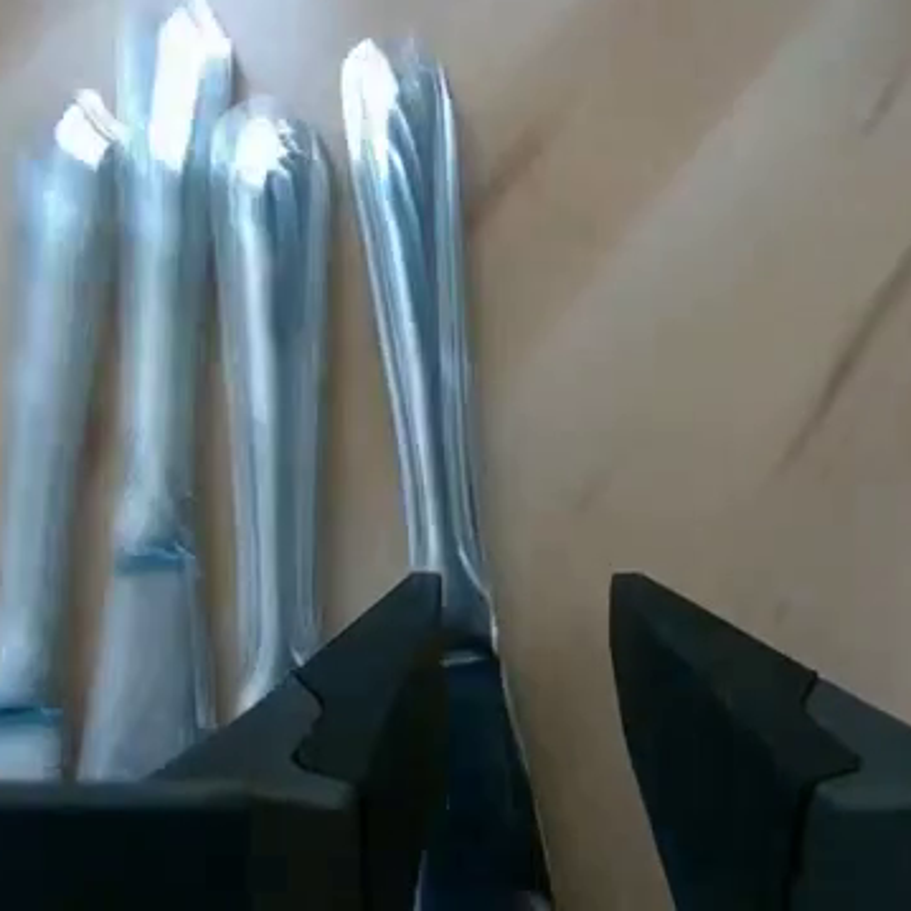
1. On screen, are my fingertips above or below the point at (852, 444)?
below
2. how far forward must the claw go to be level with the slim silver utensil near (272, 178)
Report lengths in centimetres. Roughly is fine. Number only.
5
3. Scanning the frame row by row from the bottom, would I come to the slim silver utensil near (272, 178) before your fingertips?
no
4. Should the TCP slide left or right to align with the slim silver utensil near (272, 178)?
left
